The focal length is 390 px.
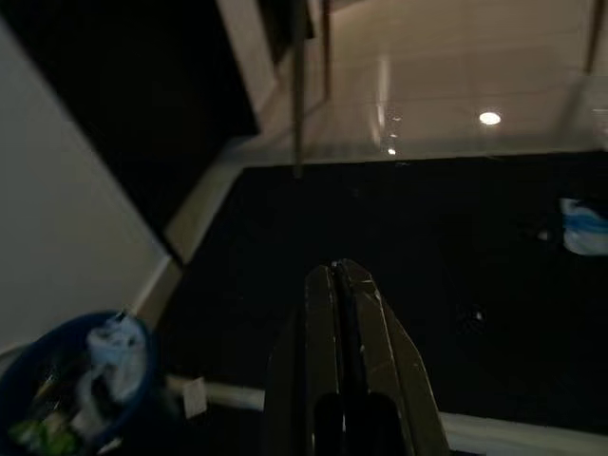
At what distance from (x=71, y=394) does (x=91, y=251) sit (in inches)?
12.45

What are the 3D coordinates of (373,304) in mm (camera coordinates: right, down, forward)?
(14, 17, 83)

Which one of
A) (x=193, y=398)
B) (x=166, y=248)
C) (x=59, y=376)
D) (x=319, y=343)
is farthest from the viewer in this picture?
(x=166, y=248)

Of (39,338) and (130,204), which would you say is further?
(130,204)

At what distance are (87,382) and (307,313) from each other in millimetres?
775

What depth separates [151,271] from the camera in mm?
1092

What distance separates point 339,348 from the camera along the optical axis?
0.07m

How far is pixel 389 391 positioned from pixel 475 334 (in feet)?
2.96

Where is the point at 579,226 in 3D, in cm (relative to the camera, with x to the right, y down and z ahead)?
(71.2, 0.2, 101.5)

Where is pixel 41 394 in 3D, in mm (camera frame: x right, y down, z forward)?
(-463, 295, 681)

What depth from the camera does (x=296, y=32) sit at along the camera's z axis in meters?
1.15

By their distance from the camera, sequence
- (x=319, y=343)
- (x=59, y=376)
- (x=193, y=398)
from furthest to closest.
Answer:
1. (x=193, y=398)
2. (x=59, y=376)
3. (x=319, y=343)

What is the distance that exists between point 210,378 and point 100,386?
0.953 ft

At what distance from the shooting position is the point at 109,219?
92.9 centimetres

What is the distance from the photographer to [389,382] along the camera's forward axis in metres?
0.07

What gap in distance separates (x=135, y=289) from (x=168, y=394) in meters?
0.30

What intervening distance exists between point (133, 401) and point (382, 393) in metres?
0.70

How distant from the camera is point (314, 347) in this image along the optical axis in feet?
0.24

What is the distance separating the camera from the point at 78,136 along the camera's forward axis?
2.810ft

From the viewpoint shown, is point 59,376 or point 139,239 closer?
point 59,376

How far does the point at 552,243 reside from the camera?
1000mm

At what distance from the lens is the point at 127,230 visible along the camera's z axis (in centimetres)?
98.5
